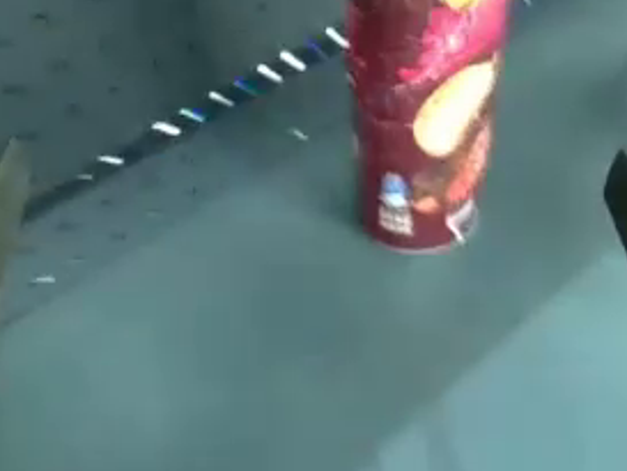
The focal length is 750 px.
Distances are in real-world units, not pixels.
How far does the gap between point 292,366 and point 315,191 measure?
0.351ft

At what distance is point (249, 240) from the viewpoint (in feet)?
1.241

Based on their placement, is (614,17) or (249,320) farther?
(614,17)

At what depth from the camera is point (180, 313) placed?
0.349 m

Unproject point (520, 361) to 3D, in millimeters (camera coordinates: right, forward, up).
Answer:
(85, 328, -53)

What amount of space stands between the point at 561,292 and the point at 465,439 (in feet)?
0.304

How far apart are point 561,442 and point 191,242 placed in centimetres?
18.7

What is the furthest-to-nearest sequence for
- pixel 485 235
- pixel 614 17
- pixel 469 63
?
pixel 614 17
pixel 485 235
pixel 469 63

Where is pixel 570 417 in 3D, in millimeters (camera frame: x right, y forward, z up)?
(100, 309, -71)

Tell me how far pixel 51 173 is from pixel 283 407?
0.132m

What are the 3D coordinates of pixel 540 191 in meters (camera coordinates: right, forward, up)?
(0.117, 0.406, 0.023)

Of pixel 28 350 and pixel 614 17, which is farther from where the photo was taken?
pixel 614 17

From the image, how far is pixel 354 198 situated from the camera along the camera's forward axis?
0.395 m

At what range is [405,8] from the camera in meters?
0.265

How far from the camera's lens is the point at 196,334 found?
0.341 m

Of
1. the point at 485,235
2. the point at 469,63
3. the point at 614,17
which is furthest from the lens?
the point at 614,17

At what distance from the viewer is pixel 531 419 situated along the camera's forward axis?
0.309m

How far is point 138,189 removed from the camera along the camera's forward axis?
32.4 cm

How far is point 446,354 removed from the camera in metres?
0.332

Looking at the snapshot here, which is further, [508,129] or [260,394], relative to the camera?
[508,129]

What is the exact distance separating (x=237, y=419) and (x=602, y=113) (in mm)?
286

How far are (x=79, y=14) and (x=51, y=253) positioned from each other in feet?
0.329

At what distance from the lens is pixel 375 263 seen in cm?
37.0
